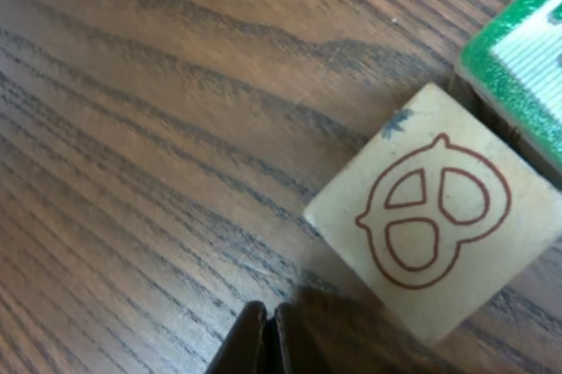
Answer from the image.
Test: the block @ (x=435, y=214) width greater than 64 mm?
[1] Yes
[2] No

[2]

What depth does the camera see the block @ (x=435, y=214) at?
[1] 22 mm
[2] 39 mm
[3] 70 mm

[3]

